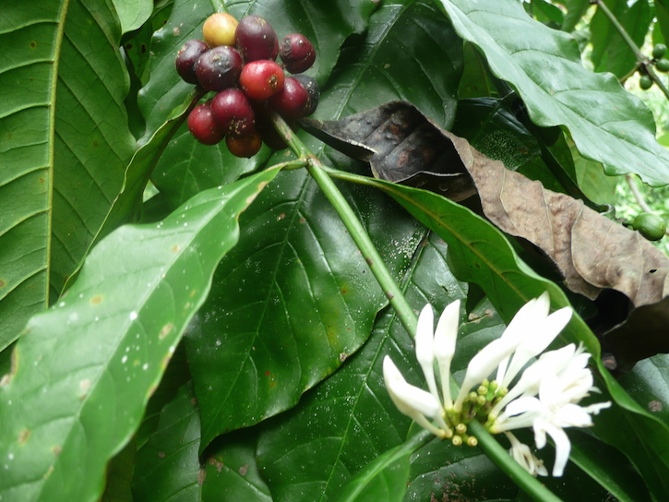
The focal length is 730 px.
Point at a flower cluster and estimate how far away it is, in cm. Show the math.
Location: (495, 396)
Edges: (383, 370), (610, 403)
Size in the image = √((610 − 383)² + (403 − 370)²) = 229 px
Physical size ≈ 5.4 cm
Distance = focal length × physical size ÷ size in the image = 730 × 5.4 ÷ 229 = 17.2 cm
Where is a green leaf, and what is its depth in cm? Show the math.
Location: (288, 303)
Edges: (202, 447), (365, 192)
Size in the image = √((365 − 202)² + (447 − 192)²) = 303 px
Physical size ≈ 9.8 cm
Distance = focal length × physical size ÷ size in the image = 730 × 9.8 ÷ 303 = 23.6 cm
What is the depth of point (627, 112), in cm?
23.9
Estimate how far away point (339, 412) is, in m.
0.230
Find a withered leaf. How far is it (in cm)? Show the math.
Location: (400, 148)
Edges: (302, 120), (475, 190)
Size in the image = √((475 − 302)² + (190 − 120)²) = 187 px
Physical size ≈ 6.0 cm
Distance = focal length × physical size ÷ size in the image = 730 × 6.0 ÷ 187 = 23.4 cm
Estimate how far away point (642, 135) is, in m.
0.236
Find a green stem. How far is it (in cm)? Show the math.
Location: (350, 224)
Edges: (276, 113), (414, 335)
Size in the image = √((414 − 276)² + (335 − 113)²) = 261 px
Physical size ≈ 7.2 cm
Distance = focal length × physical size ÷ size in the image = 730 × 7.2 ÷ 261 = 20.1 cm
